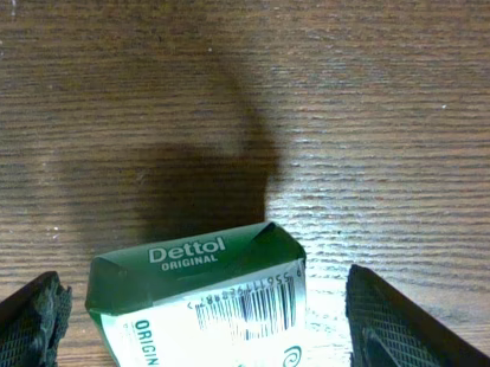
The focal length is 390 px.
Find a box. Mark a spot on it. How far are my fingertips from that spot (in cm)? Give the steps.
Where the fingertips would meet: pixel (189, 293), depth: about 9.5 cm
Box: pixel (195, 297), depth: about 8.8 cm
Ahead = object depth - fingertip depth = 8.8 - 9.5 = -0.7 cm
Right of the fingertips: about 0.1 cm
Down from the fingertips: about -0.1 cm
Distance = sqrt(ahead^2 + right^2 + down^2) = sqrt((-0.7)^2 + 0.1^2 + (-0.1)^2) = 0.7 cm
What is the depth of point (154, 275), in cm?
9.4
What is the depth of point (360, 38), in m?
0.11
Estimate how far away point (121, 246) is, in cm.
11.9
